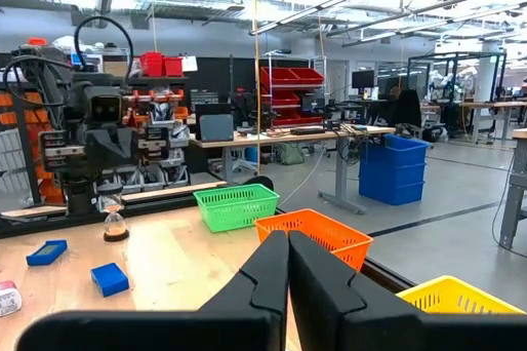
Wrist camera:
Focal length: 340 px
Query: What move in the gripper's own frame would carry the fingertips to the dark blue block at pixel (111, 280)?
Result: 20.5 cm to the left, 21.7 cm down and 28.1 cm forward.
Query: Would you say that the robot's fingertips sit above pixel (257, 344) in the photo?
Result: Yes.
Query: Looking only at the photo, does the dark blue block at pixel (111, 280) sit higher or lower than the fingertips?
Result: Lower.
